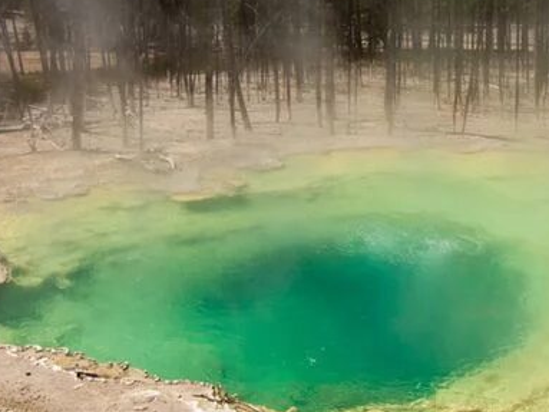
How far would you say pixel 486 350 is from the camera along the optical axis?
4636 mm

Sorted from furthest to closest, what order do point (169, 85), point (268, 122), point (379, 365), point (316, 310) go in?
1. point (169, 85)
2. point (268, 122)
3. point (316, 310)
4. point (379, 365)

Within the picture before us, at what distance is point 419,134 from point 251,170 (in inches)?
123

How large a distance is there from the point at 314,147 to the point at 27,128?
4339 millimetres

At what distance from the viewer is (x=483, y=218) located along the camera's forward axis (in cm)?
711

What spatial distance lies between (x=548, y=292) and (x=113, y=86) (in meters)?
12.9

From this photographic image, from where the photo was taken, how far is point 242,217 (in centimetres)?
736

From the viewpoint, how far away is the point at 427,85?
16510mm

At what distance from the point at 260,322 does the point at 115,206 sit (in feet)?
9.08

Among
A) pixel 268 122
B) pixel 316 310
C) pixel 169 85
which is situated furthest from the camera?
pixel 169 85

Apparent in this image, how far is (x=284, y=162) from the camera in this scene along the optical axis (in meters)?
9.12

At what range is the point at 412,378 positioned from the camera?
4406 millimetres

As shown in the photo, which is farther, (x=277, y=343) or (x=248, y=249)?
(x=248, y=249)

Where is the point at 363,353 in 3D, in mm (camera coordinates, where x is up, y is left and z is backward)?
(-949, -581, -4793)

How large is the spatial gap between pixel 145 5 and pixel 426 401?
1349 centimetres

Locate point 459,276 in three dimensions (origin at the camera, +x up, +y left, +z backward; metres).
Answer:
(-0.57, -1.51, -5.94)

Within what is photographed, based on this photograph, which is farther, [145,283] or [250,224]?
[250,224]

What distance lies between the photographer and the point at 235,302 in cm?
565

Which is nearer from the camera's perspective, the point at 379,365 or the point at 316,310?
the point at 379,365

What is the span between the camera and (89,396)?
12.4ft

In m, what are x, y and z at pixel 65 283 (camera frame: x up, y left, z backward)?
(-0.57, 1.51, -5.84)

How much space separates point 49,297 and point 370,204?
11.0ft

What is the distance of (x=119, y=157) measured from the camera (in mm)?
9427
